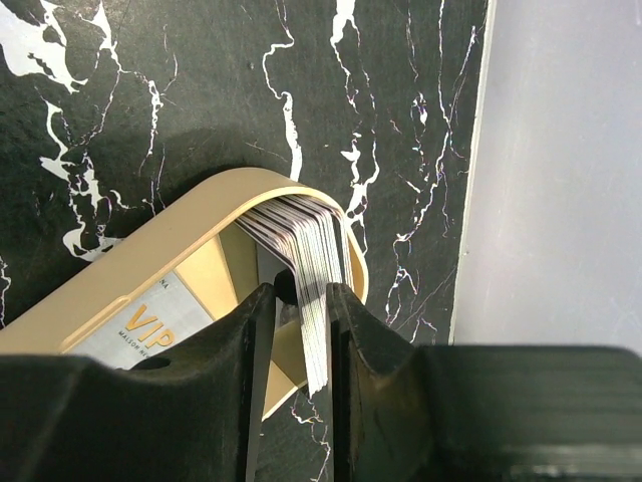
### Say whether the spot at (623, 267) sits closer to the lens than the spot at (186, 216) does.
no

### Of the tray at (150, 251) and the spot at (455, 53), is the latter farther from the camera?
yes

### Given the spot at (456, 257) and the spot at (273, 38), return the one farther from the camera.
the spot at (456, 257)

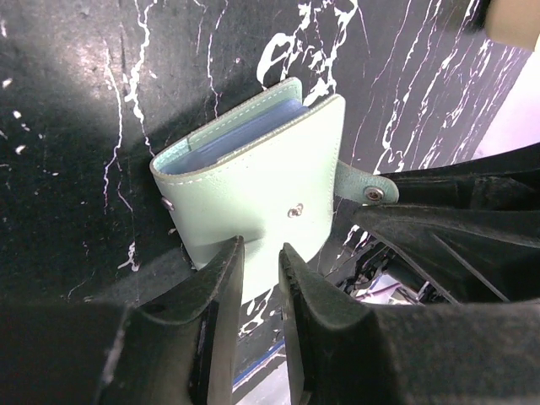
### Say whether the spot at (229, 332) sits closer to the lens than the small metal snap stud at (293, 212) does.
yes

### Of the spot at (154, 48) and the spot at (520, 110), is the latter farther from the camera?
yes

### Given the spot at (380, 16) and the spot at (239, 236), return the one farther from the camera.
the spot at (380, 16)

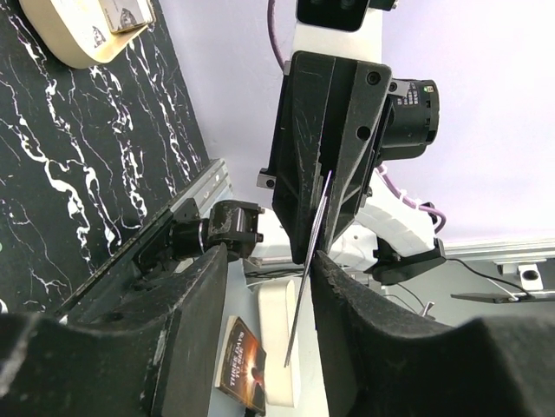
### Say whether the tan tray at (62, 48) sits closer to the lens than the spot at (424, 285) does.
yes

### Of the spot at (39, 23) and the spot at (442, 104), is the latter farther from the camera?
yes

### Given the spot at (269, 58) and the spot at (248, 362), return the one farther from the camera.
the spot at (248, 362)

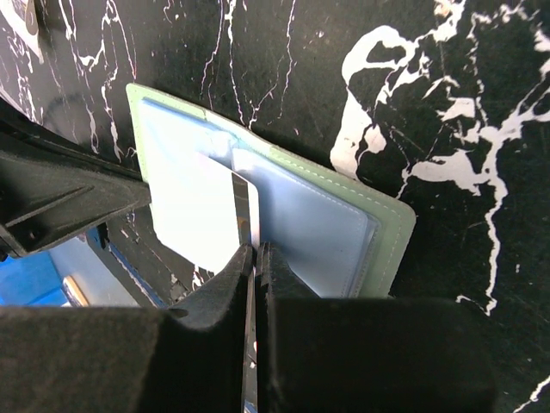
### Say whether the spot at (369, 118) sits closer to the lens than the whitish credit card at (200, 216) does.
yes

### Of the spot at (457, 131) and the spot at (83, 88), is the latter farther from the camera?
yes

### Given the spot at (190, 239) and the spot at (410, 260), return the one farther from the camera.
the spot at (190, 239)

